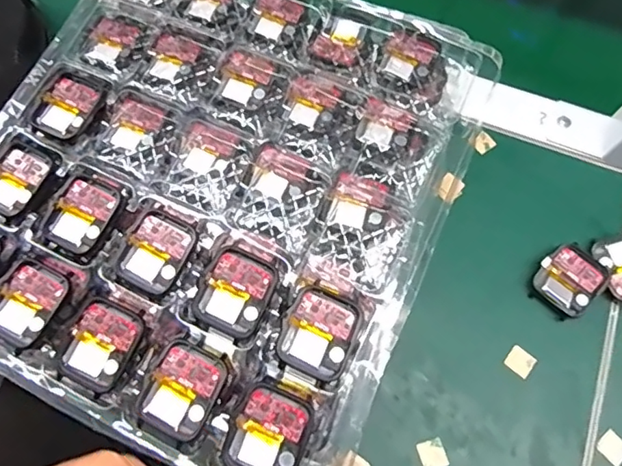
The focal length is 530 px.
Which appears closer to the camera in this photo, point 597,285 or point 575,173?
point 597,285

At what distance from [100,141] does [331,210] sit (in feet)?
0.494

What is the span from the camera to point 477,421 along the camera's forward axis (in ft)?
1.125

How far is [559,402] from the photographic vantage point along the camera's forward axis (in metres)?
0.348

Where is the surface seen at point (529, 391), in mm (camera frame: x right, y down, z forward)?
(136, 98, 349)

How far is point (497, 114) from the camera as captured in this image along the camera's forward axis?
1.348 ft

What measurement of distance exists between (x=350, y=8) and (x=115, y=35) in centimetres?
16.1

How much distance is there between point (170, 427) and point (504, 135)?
31.1 centimetres

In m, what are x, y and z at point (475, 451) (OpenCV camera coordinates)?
(0.098, 0.130, 0.338)

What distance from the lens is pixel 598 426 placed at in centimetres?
34.3

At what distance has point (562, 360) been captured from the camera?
355mm

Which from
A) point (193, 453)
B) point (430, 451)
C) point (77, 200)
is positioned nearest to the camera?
point (193, 453)

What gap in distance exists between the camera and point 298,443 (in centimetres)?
27.1

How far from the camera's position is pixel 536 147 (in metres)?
0.410

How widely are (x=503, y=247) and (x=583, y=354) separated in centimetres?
8.1

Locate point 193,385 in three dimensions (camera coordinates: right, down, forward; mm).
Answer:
(-61, 78, 278)

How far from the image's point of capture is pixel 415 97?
1.072 ft

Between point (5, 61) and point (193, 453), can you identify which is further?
point (5, 61)

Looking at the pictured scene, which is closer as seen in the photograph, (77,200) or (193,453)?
(193,453)

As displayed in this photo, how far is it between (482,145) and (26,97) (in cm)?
32.3

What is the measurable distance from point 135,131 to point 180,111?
1.25 inches

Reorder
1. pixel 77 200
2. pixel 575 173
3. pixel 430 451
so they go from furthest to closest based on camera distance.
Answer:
1. pixel 575 173
2. pixel 430 451
3. pixel 77 200

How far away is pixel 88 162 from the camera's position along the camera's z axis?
31.1 cm
